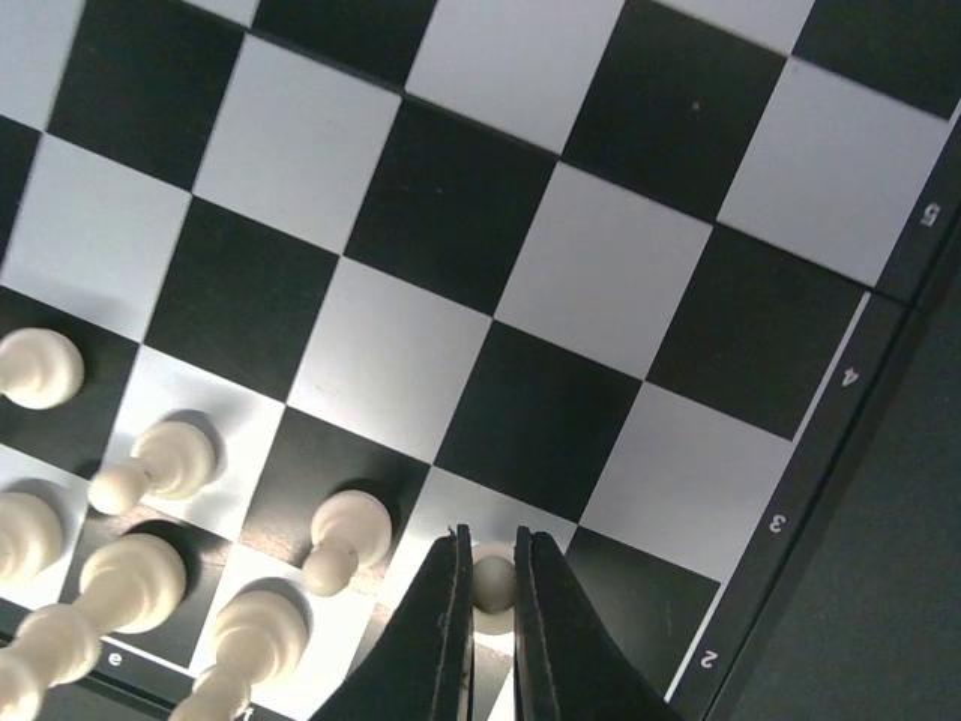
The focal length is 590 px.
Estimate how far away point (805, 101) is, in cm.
10.6
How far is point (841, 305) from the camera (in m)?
0.11
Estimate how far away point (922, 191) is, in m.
0.11
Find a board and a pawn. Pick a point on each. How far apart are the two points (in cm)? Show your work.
Board: at (568, 269), depth: about 11.1 cm
Pawn: at (171, 464), depth: about 10.9 cm
Offset in the image plane: about 8.3 cm
Depth offset = 11.1 - 10.9 = 0.2 cm
Distance = sqrt(offset in the image plane^2 + depth offset^2) = sqrt(8.3^2 + 0.2^2) = 8.3 cm
